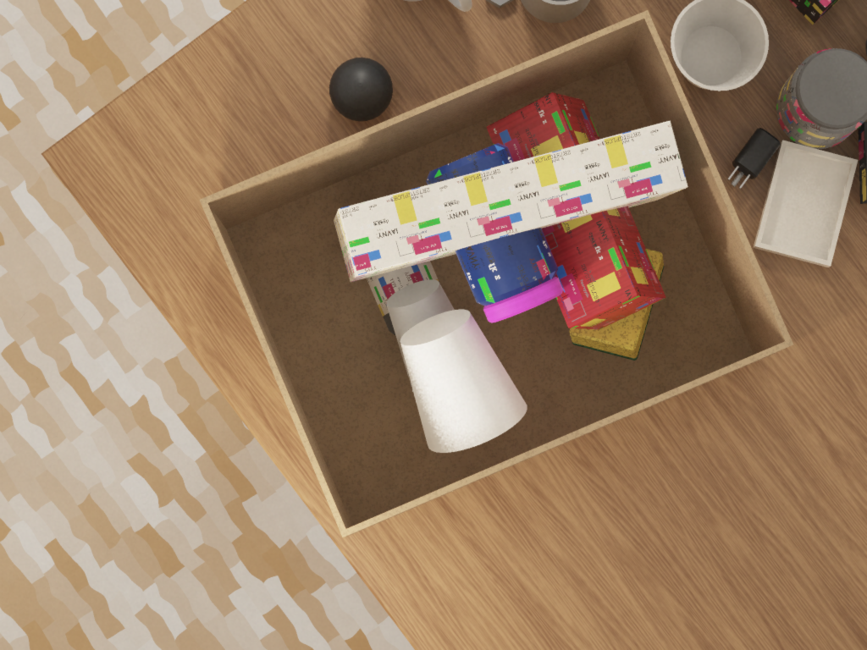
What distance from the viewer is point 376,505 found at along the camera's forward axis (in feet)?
8.27

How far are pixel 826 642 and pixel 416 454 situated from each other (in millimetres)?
401

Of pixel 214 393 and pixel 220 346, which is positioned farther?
pixel 214 393

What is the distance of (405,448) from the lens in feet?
8.28

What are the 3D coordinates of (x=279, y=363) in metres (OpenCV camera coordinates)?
(-0.131, 0.033, 2.424)

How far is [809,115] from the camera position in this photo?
242.0 cm

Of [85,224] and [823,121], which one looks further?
[85,224]

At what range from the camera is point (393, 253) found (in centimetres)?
229.6

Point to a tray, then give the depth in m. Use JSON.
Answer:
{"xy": [805, 203], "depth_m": 2.539}

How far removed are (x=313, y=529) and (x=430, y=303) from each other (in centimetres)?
76.3

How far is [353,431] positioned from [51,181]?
2.486 feet

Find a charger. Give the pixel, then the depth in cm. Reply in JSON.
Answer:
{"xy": [754, 156], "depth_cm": 251.5}

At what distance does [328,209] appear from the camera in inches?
99.89

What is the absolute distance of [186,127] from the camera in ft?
8.35

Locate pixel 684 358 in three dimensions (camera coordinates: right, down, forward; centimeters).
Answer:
(22.4, 3.0, 252.9)

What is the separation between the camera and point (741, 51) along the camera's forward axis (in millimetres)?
2545

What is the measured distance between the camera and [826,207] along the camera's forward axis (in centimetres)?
253.8

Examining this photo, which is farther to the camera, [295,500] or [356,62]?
[295,500]

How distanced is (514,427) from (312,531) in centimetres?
64.4
